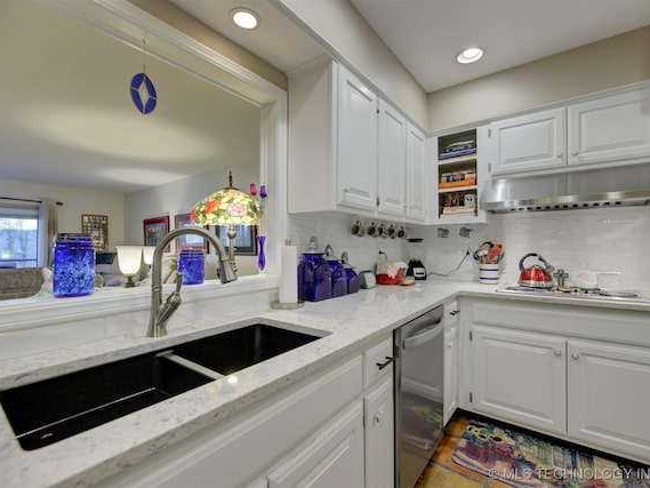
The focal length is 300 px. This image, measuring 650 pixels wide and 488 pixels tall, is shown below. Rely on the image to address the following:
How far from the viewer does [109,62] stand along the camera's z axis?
1.98 m

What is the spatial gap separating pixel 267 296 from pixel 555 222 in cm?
220

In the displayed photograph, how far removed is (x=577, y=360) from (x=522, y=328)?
0.98 feet

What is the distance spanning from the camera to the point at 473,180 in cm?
238

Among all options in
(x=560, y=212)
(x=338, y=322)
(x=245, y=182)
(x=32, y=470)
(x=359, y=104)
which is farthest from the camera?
(x=245, y=182)

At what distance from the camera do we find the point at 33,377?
0.78m

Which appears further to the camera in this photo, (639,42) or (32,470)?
(639,42)

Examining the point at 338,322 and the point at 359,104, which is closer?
the point at 338,322

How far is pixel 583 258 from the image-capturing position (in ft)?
6.96

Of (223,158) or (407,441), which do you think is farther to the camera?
(223,158)

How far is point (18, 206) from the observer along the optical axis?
267 centimetres

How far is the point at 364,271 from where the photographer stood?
2.19 meters

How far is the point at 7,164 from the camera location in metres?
3.07

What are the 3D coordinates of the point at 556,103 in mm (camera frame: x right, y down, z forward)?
(1618, -978, 2039)

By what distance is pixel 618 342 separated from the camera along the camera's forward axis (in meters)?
1.57

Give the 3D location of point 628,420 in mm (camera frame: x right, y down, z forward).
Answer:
(1626, 941, 1554)

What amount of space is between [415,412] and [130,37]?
6.45 ft

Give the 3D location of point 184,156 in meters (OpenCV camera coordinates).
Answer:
(-1.53, -0.96, 3.30)

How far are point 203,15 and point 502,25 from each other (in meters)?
1.73

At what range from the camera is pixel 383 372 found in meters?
1.19

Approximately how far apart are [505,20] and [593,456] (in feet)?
8.55

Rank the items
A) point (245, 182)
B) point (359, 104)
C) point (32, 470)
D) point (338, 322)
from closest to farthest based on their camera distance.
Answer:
point (32, 470) < point (338, 322) < point (359, 104) < point (245, 182)

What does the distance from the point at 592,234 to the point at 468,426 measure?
5.28 feet
